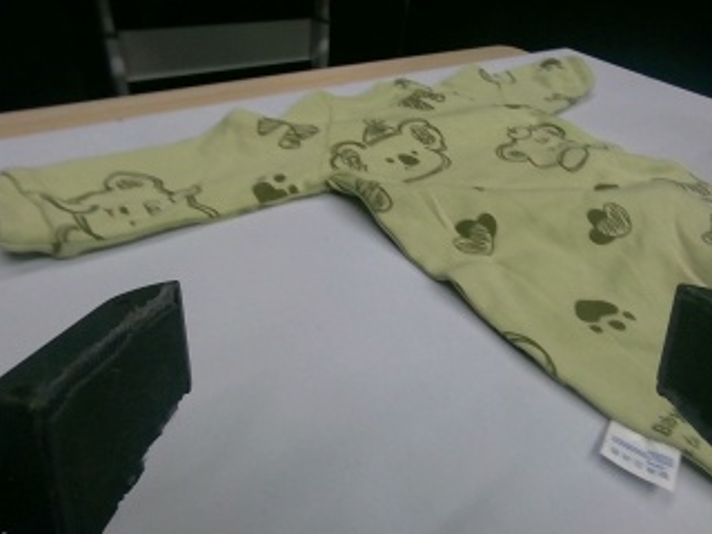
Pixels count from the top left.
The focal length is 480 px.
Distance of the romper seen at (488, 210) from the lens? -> Roughly 27.9 cm
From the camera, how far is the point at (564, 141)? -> Roughly 38.6 cm
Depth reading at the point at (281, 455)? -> Roughly 17.1 cm
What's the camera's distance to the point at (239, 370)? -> Roughly 19.7 cm
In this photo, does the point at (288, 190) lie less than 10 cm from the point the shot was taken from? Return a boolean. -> False
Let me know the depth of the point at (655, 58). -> Roughly 68.2 cm
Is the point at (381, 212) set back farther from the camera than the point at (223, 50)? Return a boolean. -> False
